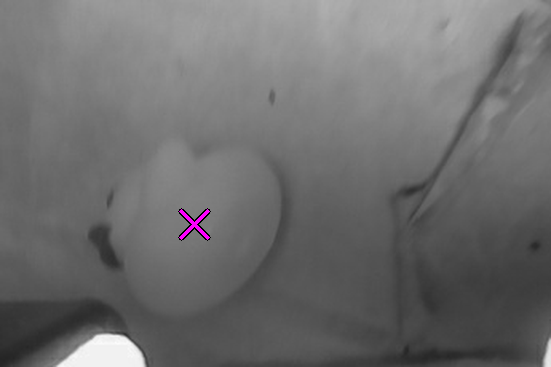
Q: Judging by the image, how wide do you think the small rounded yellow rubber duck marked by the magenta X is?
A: 1.3 inches
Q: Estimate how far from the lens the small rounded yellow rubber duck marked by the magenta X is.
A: 3.5 inches
